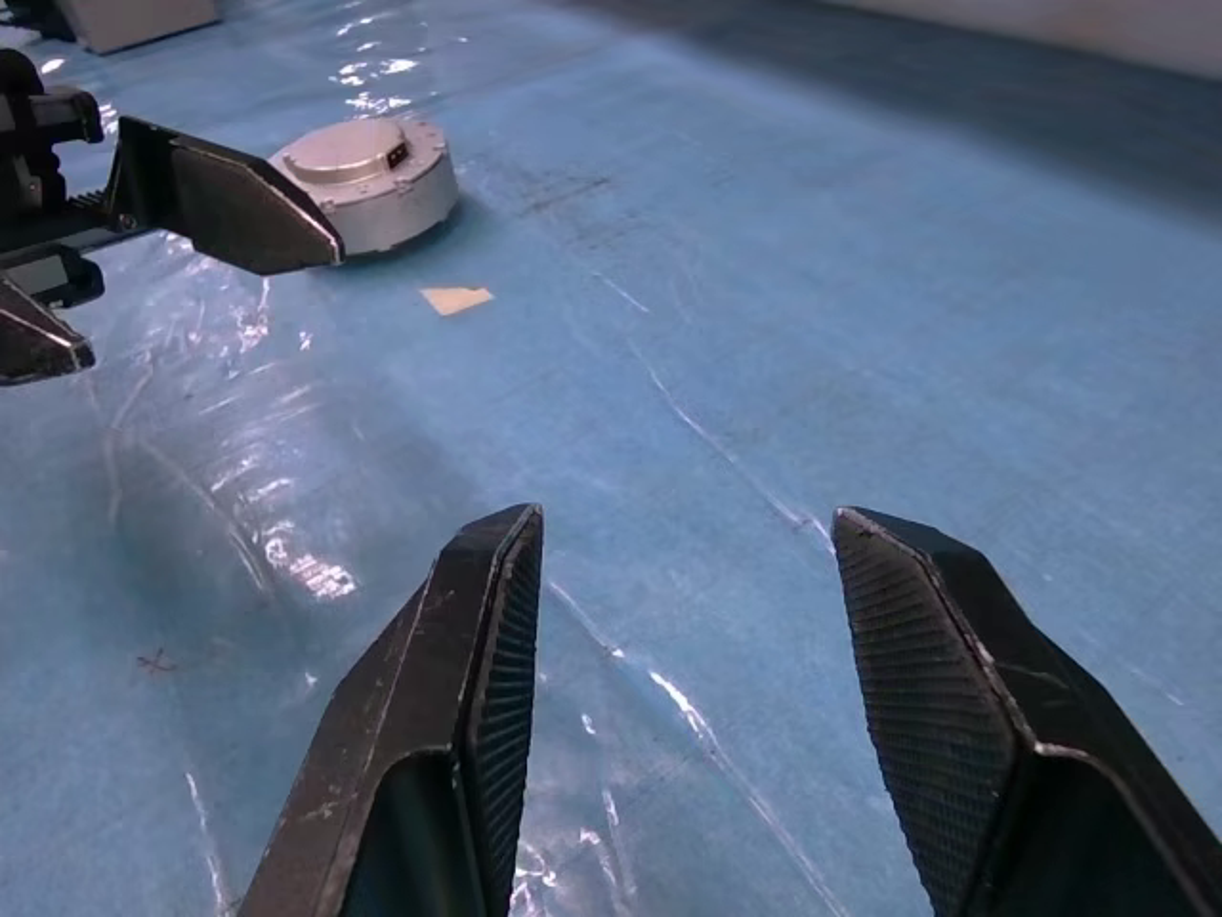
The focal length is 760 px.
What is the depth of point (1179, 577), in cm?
19.6
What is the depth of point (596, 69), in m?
0.507
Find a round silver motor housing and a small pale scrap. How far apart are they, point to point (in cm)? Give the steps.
Round silver motor housing: pixel (361, 182), depth ≈ 34.6 cm
Small pale scrap: pixel (455, 298), depth ≈ 32.8 cm
Offset across the image ≈ 7.4 cm
Depth offset = 34.6 - 32.8 = 1.8 cm
Straight-line distance = √(offset across the image² + depth offset²) = √(7.4² + 1.8²) = 7.6 cm
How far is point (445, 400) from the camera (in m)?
0.280
